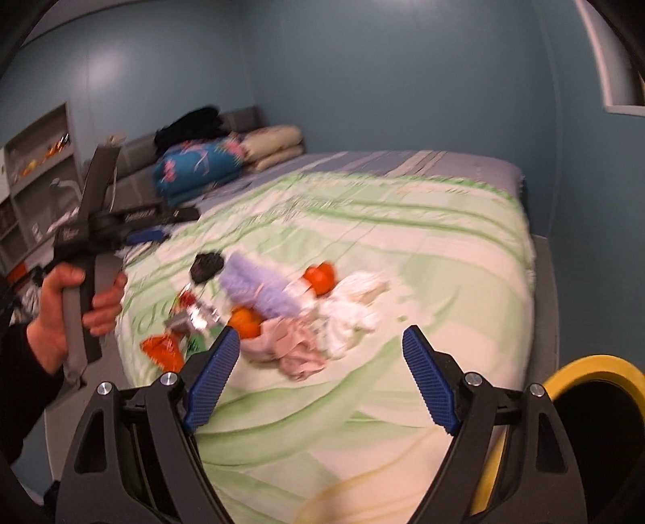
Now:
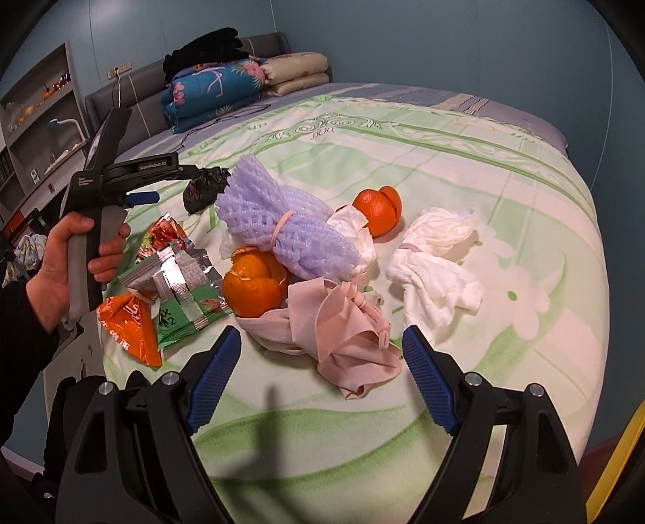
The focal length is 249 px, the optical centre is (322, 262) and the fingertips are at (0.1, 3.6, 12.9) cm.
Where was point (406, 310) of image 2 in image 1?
[327, 332]
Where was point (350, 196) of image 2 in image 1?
[307, 269]
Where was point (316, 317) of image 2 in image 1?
[275, 336]
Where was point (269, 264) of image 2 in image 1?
[252, 315]
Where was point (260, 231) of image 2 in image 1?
[246, 296]
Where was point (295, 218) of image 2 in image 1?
[266, 286]
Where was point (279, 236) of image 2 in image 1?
[257, 297]
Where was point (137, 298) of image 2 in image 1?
[171, 337]
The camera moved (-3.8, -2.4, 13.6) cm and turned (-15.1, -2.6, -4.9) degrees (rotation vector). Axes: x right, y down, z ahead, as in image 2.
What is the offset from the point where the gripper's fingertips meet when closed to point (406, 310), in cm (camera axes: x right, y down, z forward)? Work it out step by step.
In image 1: (327, 332)
Lens distortion: small
Corrected for the turn = (327, 332) rotated by (15.1, 2.6, 4.9) degrees = (335, 265)
Parallax in x = 335 - 406 = -71 px
Pixels from centre = 335 - 322 = 13 px
Depth = (focal length * move right - pixels from centre * move ahead) / parallax = (249 * (-3.8) - 13 * 13.6) / (-71) = (-946.2 - 176.8) / (-71) = -1123 / (-71) = 15.8 cm
Right of the camera: about 5.6 cm
Down from the camera: about 3.2 cm
Offset = (right, down, depth) - fingertips = (5.6, 3.2, 15.8) - (0.1, 3.6, 12.9) = (5.5, -0.4, 2.9) cm
Would the fingertips close on that exact spot? no
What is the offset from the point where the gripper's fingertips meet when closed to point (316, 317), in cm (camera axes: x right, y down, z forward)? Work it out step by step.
In image 1: (275, 336)
Lens distortion: too large to triangulate
Depth by eye: about 12.0 cm
Right of the camera = (x - centre x) * depth / focal length = (316 - 322) * 12.0 / 249 = -0.3 cm
Down from the camera = (y - centre y) * depth / focal length = (317 - 262) * 12.0 / 249 = 2.7 cm
Offset = (right, down, depth) - fingertips = (-0.3, 2.7, 12.0) - (0.1, 3.6, 12.9) = (-0.4, -0.9, -0.9) cm
Would the fingertips close on that exact spot? maybe
